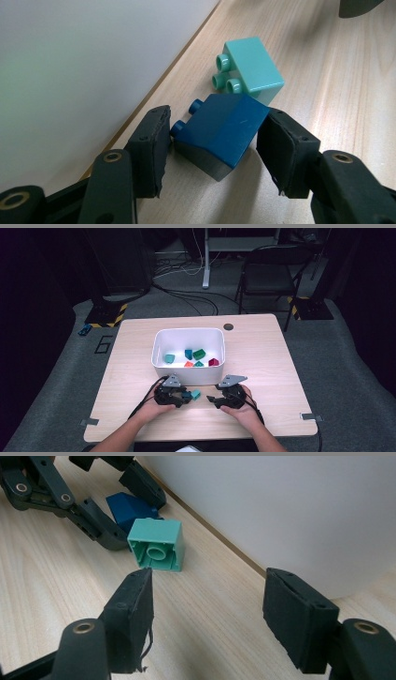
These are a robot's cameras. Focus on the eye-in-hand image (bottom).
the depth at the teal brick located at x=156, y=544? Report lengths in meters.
About 0.150 m.

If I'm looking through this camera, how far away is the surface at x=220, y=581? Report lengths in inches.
It's 6.3 in away.

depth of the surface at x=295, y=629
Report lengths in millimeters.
Depth: 76 mm.

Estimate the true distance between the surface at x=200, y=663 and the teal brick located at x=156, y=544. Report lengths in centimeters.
About 7.7 cm.

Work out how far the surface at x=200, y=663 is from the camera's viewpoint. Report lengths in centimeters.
Its depth is about 13.0 cm.

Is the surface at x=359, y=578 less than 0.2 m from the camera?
Yes.

